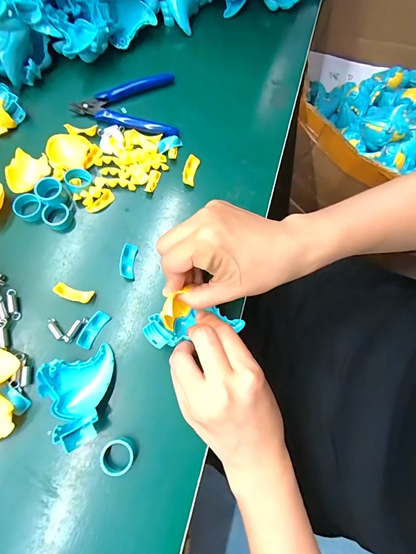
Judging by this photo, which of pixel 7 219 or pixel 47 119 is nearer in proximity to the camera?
pixel 7 219

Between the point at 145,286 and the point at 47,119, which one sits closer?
the point at 145,286

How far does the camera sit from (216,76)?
18.22 inches

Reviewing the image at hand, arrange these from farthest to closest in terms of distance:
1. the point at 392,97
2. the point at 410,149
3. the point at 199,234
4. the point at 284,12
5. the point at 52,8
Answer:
1. the point at 392,97
2. the point at 410,149
3. the point at 284,12
4. the point at 52,8
5. the point at 199,234

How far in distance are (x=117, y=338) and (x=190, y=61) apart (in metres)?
0.414

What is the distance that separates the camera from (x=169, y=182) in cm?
32.1

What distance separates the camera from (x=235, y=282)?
22.3 centimetres

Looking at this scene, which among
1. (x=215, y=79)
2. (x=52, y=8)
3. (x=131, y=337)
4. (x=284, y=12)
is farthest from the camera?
(x=215, y=79)

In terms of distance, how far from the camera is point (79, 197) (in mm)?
301

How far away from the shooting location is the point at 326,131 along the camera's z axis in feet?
1.294

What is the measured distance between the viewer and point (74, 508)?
233 mm

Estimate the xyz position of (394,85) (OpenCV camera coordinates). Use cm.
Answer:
(43.2, -44.6, 69.5)

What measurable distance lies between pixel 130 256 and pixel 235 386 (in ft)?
0.518

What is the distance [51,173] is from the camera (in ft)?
0.998

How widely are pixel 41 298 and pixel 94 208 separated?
0.333ft

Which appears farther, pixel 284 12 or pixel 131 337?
pixel 284 12

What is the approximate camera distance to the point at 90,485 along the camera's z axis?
0.782ft

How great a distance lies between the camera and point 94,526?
0.231m

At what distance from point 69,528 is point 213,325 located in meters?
0.189

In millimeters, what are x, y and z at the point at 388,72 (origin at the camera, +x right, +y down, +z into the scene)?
(411, -466, 682)

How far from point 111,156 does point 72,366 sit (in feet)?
0.709

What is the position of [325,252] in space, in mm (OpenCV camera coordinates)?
(92, -19, 234)

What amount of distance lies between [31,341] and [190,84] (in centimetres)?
43.0
